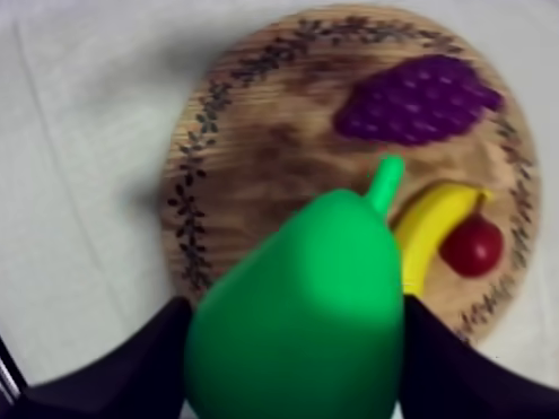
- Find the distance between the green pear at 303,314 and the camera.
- The green pear at 303,314 sits about 100 millimetres away.
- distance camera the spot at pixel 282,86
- About 308 millimetres.
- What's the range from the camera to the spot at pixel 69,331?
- Approximately 313 millimetres.
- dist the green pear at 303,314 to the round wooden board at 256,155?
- roughly 222 millimetres
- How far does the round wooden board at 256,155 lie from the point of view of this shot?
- 312 millimetres from the camera.
